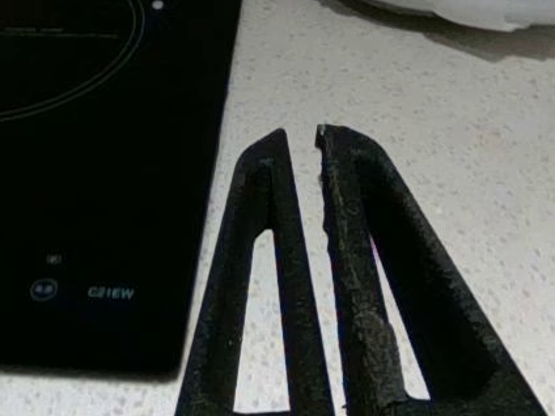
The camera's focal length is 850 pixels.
Question: Could you estimate how far the surface at column 187, row 105 is from the camera? (Unit: centimetres) Leave out the unit.
Answer: 48.4

Question: Could you estimate how far the surface at column 196, row 165 is from the camera? (Unit: centimetres) Leave out the unit.
Answer: 44.8

Question: Could you estimate how far the surface at column 85, row 321 is from the camera? (Unit: centimetres) Leave out the unit.
Answer: 37.7

